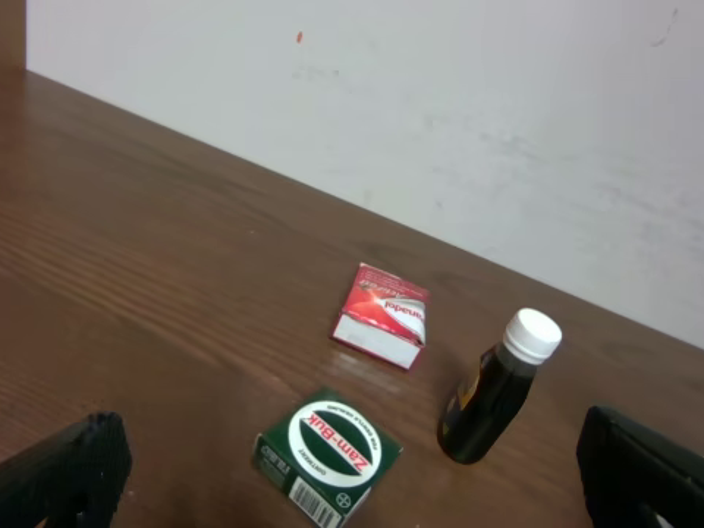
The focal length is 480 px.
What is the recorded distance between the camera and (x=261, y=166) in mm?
616

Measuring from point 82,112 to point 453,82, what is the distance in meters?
0.444

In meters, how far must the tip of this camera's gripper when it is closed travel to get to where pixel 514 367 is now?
0.215

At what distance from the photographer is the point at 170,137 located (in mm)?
601

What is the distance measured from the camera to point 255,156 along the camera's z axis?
2.000ft

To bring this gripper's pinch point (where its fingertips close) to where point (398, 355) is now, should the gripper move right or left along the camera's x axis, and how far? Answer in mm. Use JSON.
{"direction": "right", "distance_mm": 39}

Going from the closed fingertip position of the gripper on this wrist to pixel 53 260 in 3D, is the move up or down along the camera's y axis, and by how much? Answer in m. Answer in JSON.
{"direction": "up", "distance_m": 0.037}

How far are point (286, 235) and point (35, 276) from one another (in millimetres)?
231

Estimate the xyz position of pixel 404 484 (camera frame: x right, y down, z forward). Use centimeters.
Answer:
(3.2, 13.6, 29.3)

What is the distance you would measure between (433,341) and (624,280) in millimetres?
307

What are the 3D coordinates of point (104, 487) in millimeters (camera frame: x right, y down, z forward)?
(-46, 41, 87)

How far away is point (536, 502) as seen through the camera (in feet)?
1.041

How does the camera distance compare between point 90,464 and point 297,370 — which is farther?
point 297,370

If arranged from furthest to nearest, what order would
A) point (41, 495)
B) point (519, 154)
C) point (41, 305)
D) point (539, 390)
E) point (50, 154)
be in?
point (519, 154), point (50, 154), point (539, 390), point (41, 305), point (41, 495)

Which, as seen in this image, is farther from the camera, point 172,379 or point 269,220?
point 269,220

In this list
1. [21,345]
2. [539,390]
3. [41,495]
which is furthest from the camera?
[539,390]

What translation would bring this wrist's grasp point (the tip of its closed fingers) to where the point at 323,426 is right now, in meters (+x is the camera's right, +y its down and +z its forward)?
(-0.014, 0.059, 0.178)

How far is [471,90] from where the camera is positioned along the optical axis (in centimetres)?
51.8

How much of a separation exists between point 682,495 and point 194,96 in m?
0.626

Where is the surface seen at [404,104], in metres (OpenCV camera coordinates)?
(0.059, -0.180, 0.541)

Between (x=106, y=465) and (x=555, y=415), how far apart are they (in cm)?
39.0

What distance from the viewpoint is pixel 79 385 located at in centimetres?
27.2

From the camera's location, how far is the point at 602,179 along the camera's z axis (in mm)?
535

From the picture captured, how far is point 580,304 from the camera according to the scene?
0.598 m

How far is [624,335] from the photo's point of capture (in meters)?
0.571

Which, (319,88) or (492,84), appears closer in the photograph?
(492,84)

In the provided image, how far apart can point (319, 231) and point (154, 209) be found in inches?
6.74
